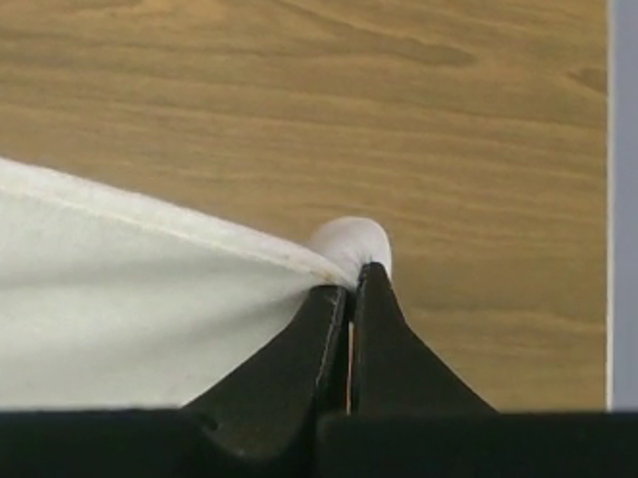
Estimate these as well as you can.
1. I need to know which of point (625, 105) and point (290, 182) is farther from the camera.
Point (625, 105) is farther.
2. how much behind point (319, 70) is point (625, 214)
0.061 m behind.
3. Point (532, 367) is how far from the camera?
Roughly 0.306 m from the viewpoint.
